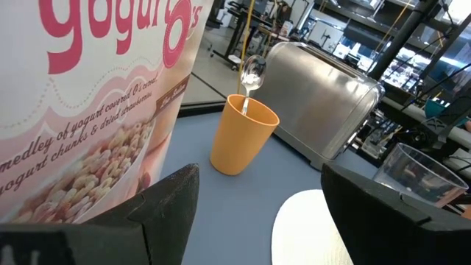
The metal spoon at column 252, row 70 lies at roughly 36 cm from the camera.
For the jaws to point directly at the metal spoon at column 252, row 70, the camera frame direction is up.
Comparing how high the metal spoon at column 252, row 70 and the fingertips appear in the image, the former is higher.
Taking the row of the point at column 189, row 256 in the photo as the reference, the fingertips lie above it.
